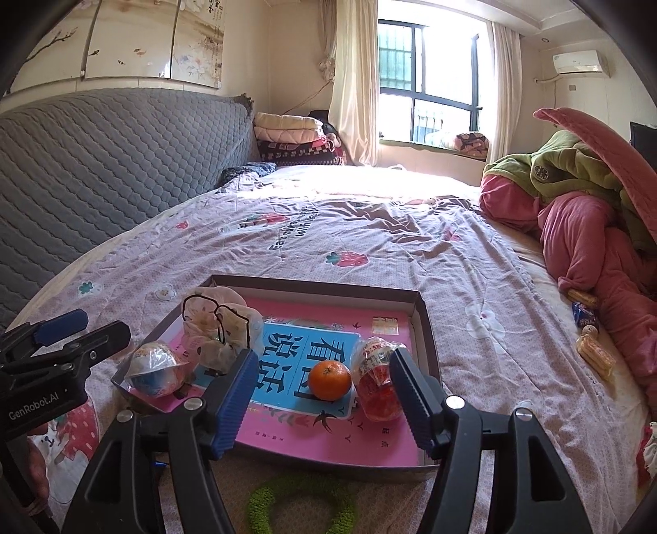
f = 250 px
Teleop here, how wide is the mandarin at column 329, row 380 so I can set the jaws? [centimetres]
3.6 cm
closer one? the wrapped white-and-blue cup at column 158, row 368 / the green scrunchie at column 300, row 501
the green scrunchie
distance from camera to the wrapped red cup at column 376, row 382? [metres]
0.175 m
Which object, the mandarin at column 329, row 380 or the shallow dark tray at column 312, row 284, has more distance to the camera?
the shallow dark tray
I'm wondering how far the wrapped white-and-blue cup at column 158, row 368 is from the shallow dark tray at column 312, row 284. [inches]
8.6 in
